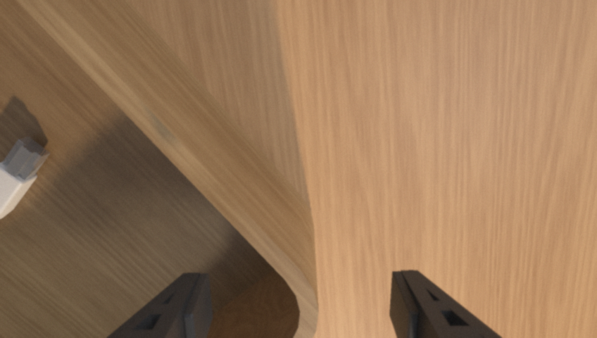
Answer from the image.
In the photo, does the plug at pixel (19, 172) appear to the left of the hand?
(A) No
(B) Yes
(B) Yes

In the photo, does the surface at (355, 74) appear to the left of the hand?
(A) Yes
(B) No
(B) No

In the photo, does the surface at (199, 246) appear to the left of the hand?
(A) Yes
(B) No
(A) Yes

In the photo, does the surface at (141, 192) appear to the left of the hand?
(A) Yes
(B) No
(A) Yes

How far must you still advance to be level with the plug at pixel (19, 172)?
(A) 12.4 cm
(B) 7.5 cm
(B) 7.5 cm

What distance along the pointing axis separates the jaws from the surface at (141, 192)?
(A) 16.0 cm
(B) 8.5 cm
(B) 8.5 cm

